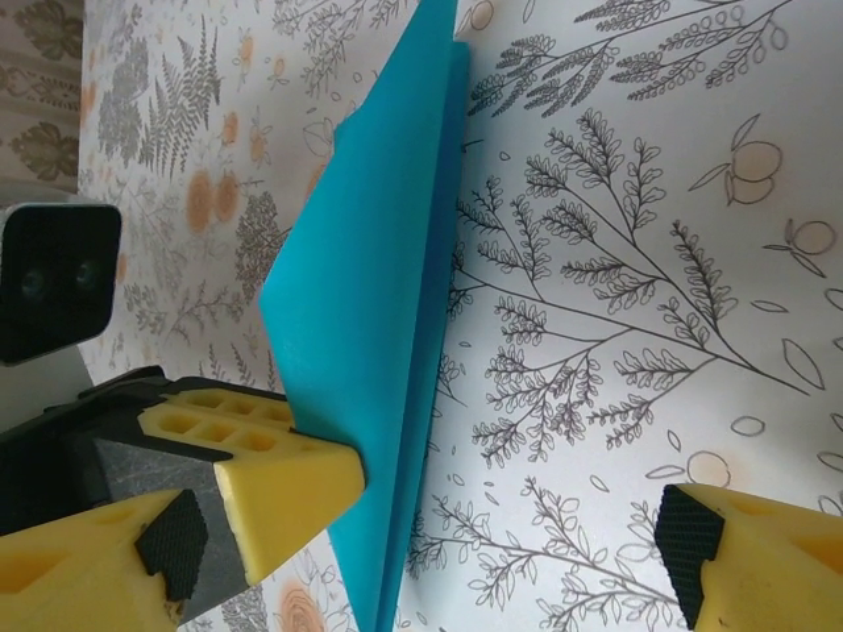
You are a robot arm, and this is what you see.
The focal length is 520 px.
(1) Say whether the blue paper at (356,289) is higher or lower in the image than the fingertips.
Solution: higher
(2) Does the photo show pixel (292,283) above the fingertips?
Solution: yes
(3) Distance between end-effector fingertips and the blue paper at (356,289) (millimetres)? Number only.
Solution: 65
